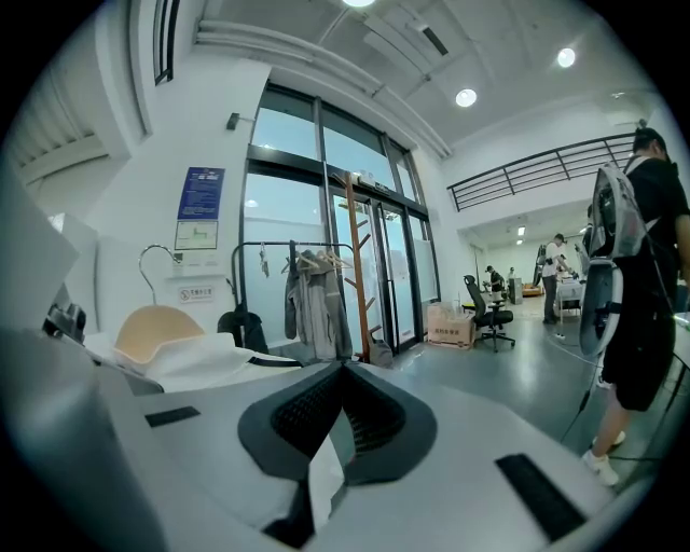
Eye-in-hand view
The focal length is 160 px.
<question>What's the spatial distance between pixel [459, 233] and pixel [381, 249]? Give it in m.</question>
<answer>Estimated: 3.320 meters.</answer>
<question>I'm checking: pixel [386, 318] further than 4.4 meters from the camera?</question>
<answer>no</answer>
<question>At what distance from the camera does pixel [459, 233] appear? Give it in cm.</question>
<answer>Around 396.3 centimeters.</answer>
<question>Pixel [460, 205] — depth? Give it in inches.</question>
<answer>It's about 148.0 inches away.</answer>
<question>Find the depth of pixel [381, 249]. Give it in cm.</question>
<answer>228.5 centimeters or so.</answer>
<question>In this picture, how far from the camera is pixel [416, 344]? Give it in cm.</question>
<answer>Estimated at 262.3 centimeters.</answer>
